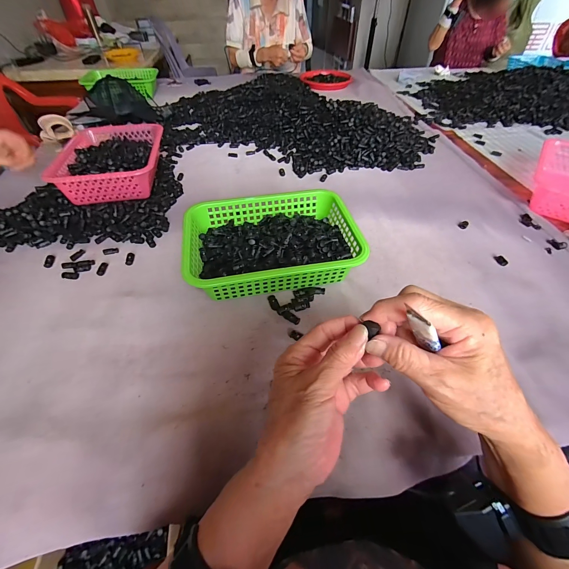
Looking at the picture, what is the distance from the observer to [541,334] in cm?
44.1

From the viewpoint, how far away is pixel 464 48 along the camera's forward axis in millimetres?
2016

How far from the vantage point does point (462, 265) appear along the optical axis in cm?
55.5

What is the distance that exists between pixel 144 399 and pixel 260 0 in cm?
194.7

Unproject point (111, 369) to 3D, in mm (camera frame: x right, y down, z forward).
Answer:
(-245, 121, 413)

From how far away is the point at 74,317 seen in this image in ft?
1.551

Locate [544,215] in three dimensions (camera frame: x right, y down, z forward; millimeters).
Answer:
(603, -161, 676)

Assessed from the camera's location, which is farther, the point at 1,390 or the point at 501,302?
the point at 501,302

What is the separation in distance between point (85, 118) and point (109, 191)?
69.1 centimetres

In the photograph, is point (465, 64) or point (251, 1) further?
point (465, 64)

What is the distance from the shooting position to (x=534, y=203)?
26.94 inches

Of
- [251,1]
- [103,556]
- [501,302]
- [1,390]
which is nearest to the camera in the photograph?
[1,390]

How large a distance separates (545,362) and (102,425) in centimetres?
60.8

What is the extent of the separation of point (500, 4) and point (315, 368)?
2656mm

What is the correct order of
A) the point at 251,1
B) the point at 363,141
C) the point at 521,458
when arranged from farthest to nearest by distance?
the point at 251,1, the point at 363,141, the point at 521,458

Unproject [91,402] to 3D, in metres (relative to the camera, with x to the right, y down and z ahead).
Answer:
(-0.252, 0.154, 0.380)

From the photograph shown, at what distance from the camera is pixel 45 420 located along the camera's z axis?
0.360m

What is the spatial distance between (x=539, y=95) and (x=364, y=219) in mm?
1178

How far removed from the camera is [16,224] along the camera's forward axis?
2.049ft

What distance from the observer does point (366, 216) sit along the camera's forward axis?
664mm

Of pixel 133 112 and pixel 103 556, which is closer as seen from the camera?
pixel 103 556

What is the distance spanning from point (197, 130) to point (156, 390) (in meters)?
1.001

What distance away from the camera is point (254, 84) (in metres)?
1.132
